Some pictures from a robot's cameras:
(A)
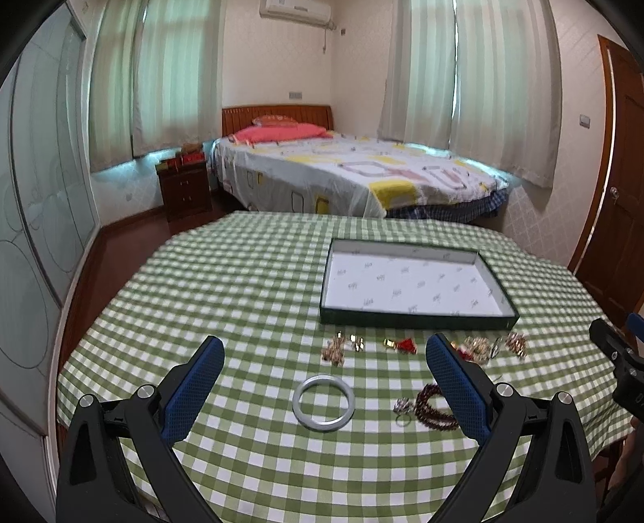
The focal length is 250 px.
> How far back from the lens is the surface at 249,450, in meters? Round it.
The depth is 0.19m.
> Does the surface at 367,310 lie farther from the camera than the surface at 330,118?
Nope
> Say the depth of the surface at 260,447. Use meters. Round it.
It's about 0.20m away.
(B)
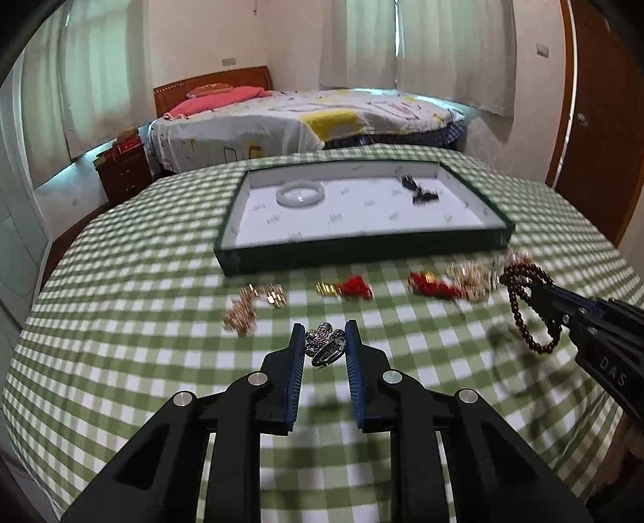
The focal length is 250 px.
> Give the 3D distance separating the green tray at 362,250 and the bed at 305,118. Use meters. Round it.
Close to 0.52m.
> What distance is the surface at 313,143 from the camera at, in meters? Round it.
The depth is 0.59m.
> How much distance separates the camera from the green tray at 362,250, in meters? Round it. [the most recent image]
About 0.23m.
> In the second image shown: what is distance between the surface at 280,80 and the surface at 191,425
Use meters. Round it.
3.07m
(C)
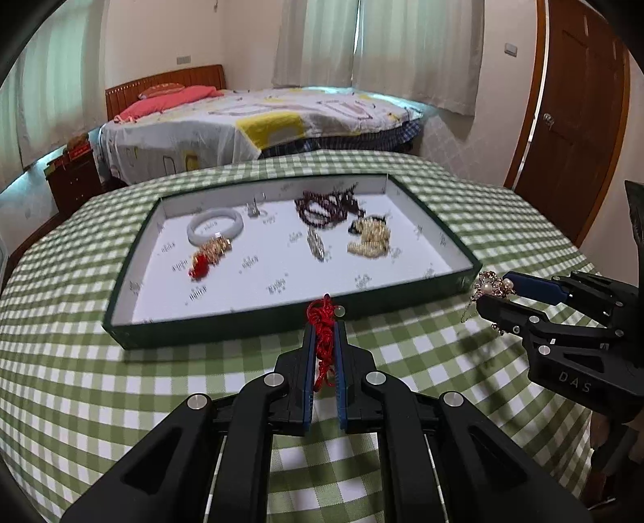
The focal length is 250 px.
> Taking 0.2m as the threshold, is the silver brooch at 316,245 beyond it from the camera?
Yep
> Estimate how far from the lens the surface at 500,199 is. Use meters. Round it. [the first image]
1.33m or so.
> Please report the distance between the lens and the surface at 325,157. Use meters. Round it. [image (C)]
The depth is 0.52m.
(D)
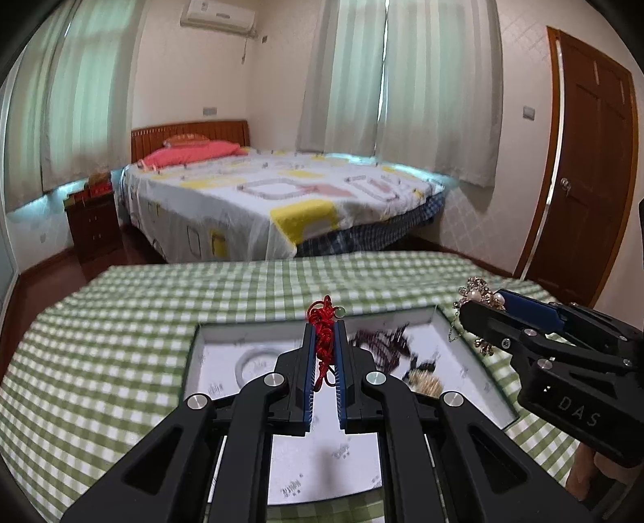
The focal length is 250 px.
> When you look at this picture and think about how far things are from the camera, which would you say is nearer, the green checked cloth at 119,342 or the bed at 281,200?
The closer one is the green checked cloth.
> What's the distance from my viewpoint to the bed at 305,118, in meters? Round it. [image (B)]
I'd say 0.59m.
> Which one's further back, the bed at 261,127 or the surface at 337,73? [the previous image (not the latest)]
the surface at 337,73
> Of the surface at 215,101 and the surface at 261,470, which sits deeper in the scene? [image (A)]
The farther one is the surface at 215,101.
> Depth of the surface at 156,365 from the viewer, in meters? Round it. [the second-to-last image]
Roughly 0.15m.
